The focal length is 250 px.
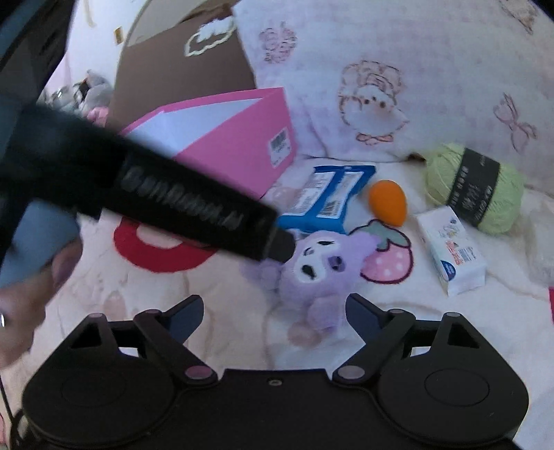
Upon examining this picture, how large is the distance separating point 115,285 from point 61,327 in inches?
3.56

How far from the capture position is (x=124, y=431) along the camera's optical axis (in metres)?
0.033

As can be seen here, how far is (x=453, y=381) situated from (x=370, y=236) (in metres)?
0.178

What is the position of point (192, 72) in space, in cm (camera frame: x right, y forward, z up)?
(-18.3, 46.5, 37.1)

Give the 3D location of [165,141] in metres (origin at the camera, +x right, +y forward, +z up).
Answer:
(-0.222, 0.464, 0.199)

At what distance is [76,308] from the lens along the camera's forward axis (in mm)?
230

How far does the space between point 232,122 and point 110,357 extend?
0.771ft

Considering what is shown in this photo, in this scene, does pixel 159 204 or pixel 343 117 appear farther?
pixel 343 117

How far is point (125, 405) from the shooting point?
40 mm

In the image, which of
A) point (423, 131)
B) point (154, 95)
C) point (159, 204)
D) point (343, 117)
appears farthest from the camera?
point (154, 95)

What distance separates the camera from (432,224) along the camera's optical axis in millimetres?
205

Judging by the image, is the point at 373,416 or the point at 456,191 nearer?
the point at 373,416

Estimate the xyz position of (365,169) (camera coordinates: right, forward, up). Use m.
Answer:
(0.105, 0.280, 0.081)

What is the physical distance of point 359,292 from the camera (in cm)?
19.7

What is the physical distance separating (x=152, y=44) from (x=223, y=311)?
2.491 ft

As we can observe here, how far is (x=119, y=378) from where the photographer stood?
0.048 metres

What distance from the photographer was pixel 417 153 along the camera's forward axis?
280mm

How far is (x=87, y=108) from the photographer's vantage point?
91.1 centimetres

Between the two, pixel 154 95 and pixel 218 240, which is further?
pixel 154 95

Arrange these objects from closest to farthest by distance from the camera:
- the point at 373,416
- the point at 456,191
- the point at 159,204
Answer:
the point at 373,416
the point at 159,204
the point at 456,191

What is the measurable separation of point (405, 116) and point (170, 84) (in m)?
0.523

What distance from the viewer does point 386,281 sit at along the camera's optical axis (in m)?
0.198
